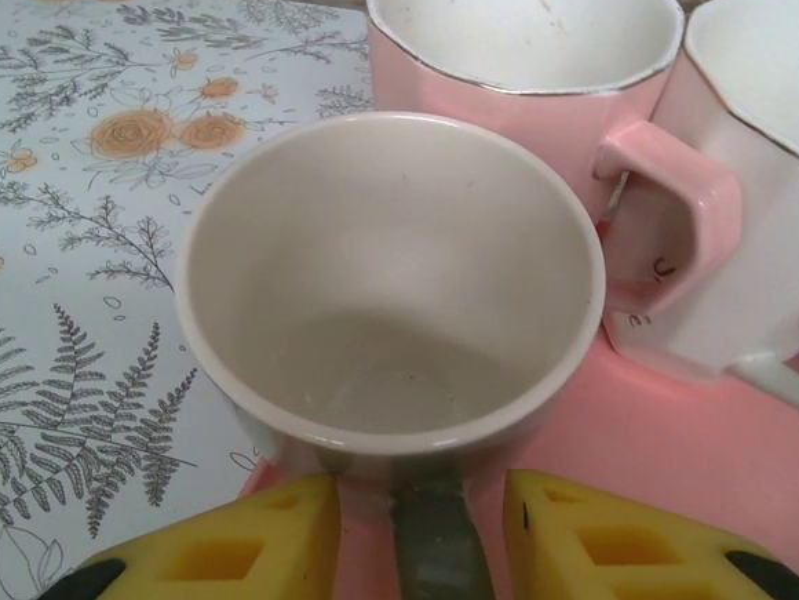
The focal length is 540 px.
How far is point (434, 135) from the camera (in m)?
0.123
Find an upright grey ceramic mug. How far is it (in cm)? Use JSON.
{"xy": [386, 279], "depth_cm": 14.8}
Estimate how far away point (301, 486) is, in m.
0.084
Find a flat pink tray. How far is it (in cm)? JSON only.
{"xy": [743, 444], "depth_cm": 18.7}
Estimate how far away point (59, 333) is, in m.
0.208
